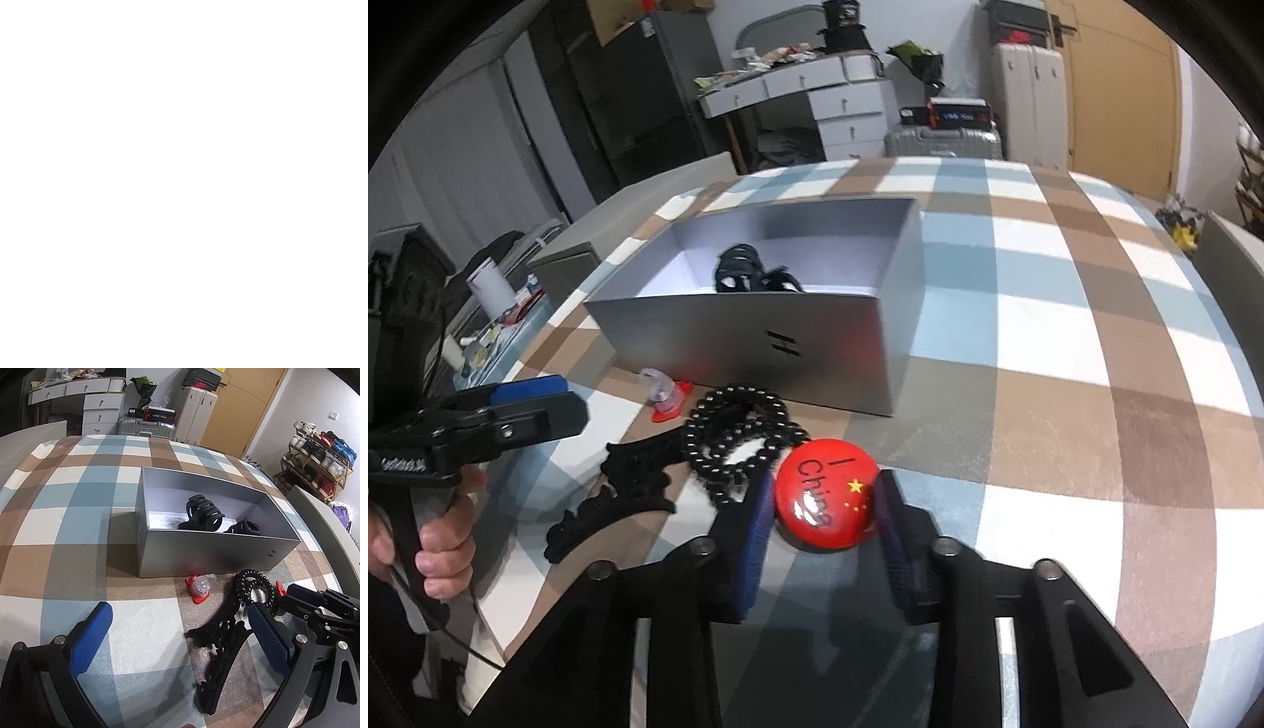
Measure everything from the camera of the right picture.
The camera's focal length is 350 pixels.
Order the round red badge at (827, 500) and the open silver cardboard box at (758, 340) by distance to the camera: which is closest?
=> the round red badge
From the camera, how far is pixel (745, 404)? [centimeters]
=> 16.1 cm
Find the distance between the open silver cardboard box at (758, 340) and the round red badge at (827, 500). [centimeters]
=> 6.9 cm
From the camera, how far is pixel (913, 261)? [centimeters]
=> 16.2 cm
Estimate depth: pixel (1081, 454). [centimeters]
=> 11.2 cm
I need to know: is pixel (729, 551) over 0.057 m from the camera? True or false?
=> true
